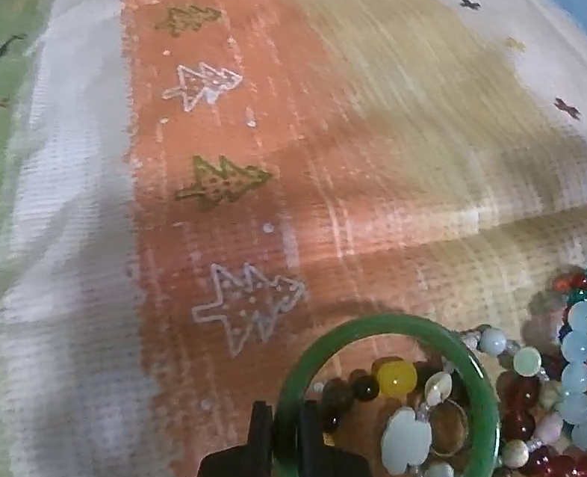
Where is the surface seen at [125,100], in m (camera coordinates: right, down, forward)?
(-0.090, -0.077, 0.231)

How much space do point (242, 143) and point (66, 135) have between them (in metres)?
0.098

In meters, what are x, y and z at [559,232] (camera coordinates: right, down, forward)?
(0.117, -0.006, 0.179)

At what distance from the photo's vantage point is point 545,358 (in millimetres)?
151

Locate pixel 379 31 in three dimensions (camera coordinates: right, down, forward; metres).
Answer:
(0.051, -0.127, 0.255)

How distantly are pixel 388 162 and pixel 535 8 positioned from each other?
0.213 metres

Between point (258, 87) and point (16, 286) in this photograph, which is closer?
point (16, 286)

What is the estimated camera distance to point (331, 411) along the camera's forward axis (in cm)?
14.6

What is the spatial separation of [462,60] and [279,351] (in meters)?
0.194

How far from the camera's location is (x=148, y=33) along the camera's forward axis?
26.3cm

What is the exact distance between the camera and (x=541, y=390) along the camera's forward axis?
142mm

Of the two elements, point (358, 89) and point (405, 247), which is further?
point (358, 89)

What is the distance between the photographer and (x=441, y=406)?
0.472 ft

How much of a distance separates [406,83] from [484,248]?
10.2 cm

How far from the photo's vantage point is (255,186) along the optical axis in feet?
0.646

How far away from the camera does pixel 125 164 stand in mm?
207

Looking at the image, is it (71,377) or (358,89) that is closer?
(71,377)

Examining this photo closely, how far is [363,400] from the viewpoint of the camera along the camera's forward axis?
14.9cm

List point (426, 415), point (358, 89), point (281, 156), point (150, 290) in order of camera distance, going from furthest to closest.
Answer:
point (358, 89)
point (281, 156)
point (150, 290)
point (426, 415)

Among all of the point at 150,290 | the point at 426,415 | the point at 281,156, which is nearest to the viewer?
the point at 426,415

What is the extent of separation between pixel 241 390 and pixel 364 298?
5.6 cm

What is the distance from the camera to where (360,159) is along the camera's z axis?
0.202 meters

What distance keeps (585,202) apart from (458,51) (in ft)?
0.379
